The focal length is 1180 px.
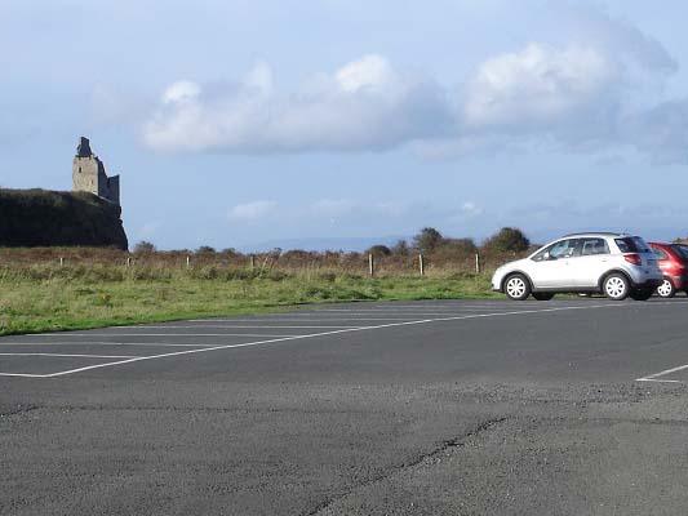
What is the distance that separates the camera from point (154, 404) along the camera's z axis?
10675 millimetres

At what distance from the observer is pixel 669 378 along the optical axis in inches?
476

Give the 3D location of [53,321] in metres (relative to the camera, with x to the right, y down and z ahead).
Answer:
(-5.51, 1.21, 22.41)

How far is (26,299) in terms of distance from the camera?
1141 inches

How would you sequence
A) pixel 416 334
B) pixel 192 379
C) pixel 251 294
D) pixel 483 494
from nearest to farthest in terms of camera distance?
pixel 483 494 → pixel 192 379 → pixel 416 334 → pixel 251 294

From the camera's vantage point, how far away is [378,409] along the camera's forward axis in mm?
10141

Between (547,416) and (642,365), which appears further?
(642,365)

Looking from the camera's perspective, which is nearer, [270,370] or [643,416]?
[643,416]

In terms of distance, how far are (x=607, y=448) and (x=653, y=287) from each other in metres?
19.8

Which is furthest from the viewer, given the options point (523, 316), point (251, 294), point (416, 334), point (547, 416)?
point (251, 294)

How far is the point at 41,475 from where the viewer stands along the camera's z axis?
7.53 meters

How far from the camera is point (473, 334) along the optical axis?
1779cm

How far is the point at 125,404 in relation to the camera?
10706mm

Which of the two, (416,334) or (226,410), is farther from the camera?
(416,334)

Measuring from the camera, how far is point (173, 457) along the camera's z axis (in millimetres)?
8075

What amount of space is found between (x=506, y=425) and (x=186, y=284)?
101ft

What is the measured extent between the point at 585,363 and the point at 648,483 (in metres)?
6.52

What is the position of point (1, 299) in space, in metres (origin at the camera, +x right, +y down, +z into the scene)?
(-8.25, 1.01, 28.45)

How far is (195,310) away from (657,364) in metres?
14.6

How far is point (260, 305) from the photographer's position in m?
28.2

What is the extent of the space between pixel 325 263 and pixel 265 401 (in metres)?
46.5

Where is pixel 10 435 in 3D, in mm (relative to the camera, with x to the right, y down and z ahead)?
(-2562, 1366, 9079)

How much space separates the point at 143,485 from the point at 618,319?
48.2ft
